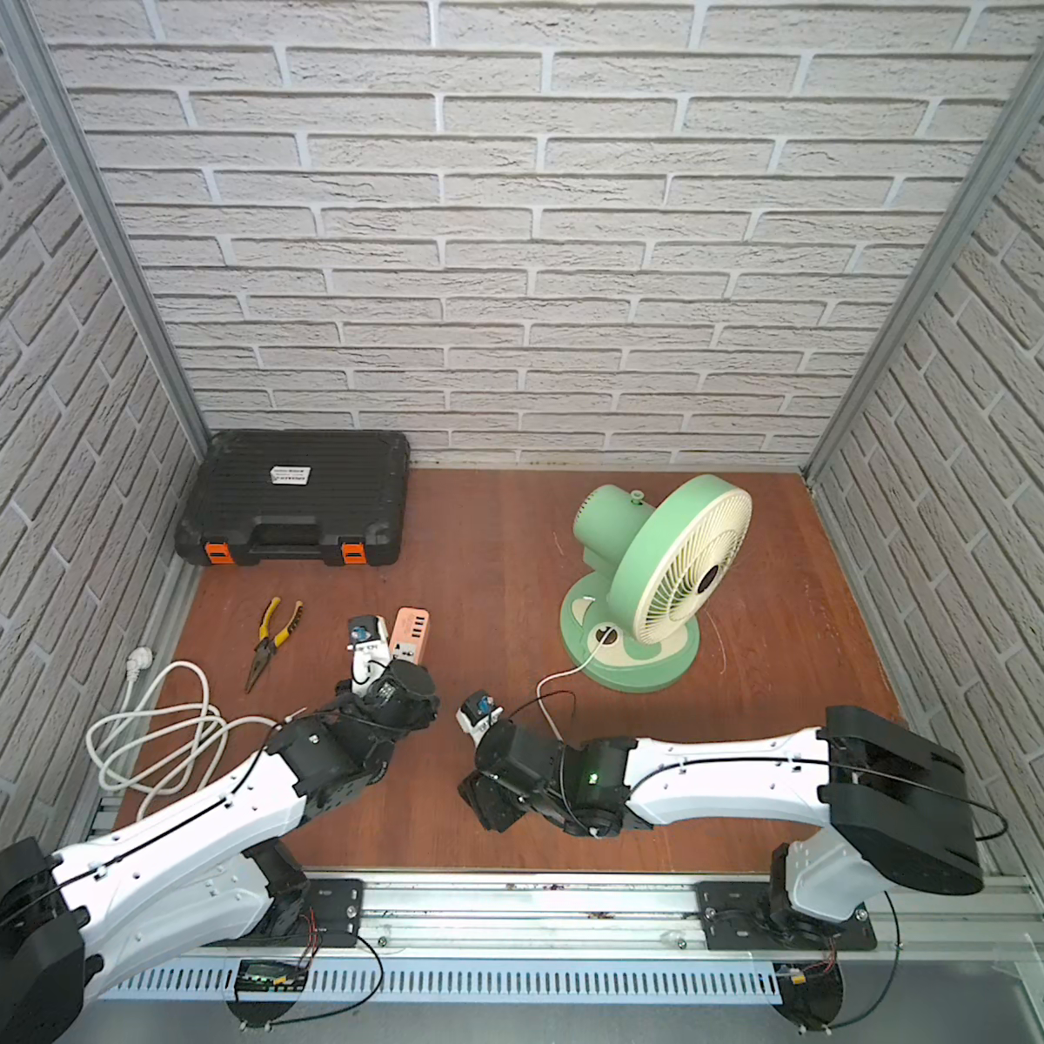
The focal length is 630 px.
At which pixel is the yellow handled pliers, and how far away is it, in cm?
(266, 645), 97.7 cm
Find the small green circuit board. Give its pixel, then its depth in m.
(252, 975), 0.734 m
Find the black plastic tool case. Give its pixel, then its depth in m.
(334, 494), 1.103 m
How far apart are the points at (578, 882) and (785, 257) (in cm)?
92.4
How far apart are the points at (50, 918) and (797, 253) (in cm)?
115.6
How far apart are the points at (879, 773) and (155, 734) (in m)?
0.86
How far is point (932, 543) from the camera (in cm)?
94.4
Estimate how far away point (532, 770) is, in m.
0.61
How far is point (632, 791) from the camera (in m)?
0.57
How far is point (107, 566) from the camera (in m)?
0.93
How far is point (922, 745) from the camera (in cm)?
47.7
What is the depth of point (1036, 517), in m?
0.77
